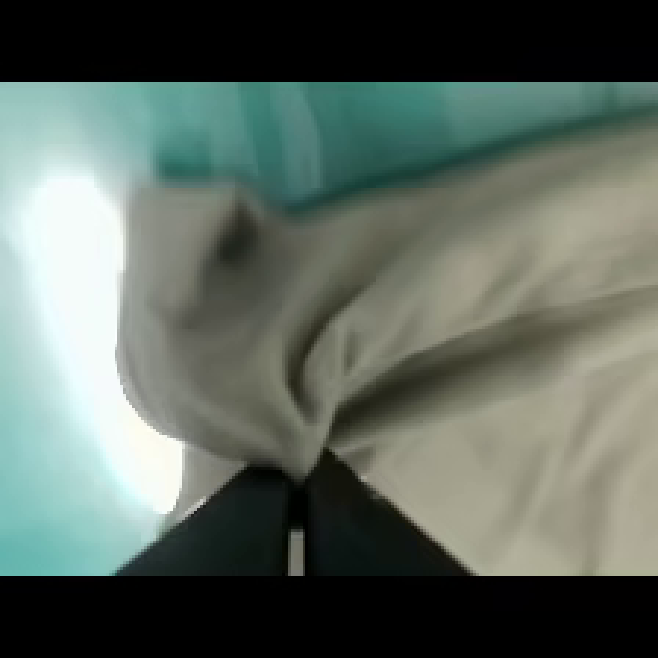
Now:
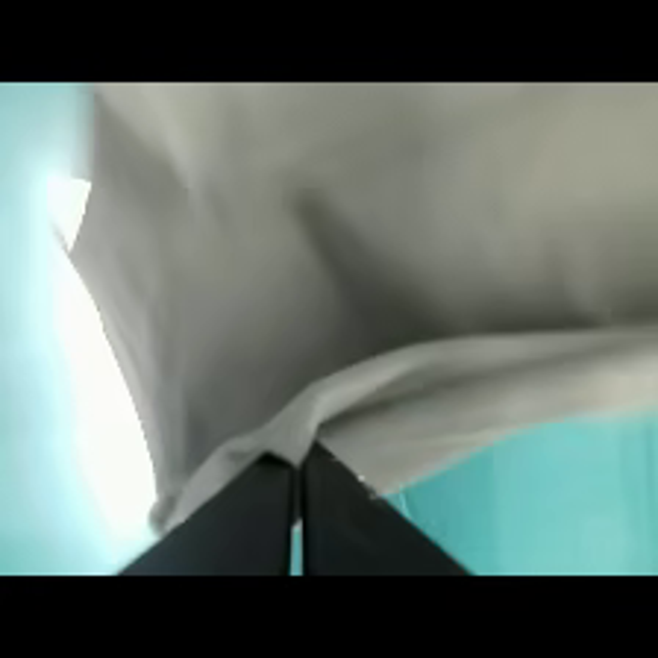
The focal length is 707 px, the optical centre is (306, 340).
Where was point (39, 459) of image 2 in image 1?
out of view
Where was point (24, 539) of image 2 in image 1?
out of view
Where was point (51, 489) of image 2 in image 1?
out of view
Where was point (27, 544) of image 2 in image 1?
out of view
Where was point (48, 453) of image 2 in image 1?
out of view
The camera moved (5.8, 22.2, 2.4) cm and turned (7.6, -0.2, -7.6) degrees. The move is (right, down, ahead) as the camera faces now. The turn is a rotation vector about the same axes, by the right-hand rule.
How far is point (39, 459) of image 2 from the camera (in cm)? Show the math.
In image 1: out of view, so can't triangulate
Depth by eye ~ 31.2 cm
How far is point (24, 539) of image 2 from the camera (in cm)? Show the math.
In image 1: out of view, so can't triangulate
Depth by eye ~ 31.6 cm
